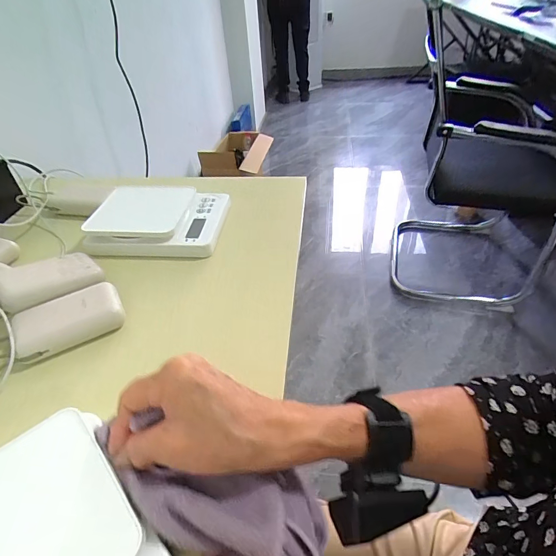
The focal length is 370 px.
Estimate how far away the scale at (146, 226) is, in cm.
51.9
